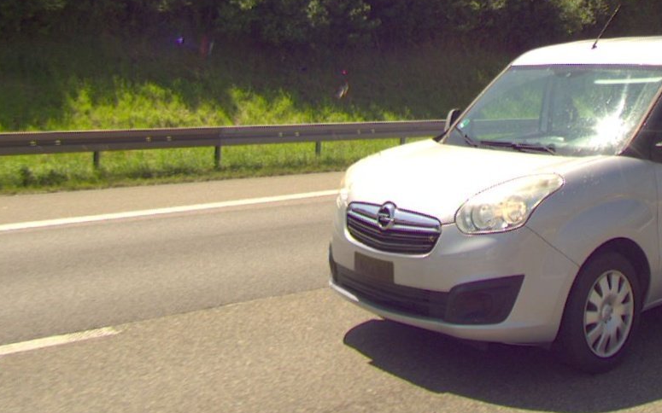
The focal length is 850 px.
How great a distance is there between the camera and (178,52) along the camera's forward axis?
19754mm

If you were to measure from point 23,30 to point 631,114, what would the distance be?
49.3 ft

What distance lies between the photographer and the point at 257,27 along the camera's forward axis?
2146cm

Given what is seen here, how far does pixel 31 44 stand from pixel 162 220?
34.1 feet

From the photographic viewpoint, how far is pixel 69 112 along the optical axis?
16400mm

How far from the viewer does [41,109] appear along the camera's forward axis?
16.1 meters

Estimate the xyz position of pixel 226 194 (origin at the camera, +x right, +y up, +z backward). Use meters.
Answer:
(-1.32, 0.16, -11.18)

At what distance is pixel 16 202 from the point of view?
1058cm

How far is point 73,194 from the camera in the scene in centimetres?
1133

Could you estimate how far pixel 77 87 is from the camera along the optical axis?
1714 cm

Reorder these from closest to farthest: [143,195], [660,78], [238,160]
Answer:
[660,78] < [143,195] < [238,160]

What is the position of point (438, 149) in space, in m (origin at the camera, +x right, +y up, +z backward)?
(0.75, 0.38, -5.82)

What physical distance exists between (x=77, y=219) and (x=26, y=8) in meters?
9.88

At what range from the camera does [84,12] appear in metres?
19.1

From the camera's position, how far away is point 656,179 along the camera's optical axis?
15.1ft

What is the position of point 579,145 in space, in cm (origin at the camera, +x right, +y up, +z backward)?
(150, 35, -501)

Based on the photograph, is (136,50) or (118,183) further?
(136,50)

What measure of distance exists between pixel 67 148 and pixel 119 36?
763 cm

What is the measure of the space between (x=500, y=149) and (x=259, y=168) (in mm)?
8780

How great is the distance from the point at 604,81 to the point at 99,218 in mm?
5426

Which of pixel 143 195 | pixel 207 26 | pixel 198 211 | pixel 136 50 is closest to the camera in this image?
pixel 198 211

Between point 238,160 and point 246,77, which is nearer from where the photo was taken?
point 238,160

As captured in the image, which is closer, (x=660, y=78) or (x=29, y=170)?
(x=660, y=78)
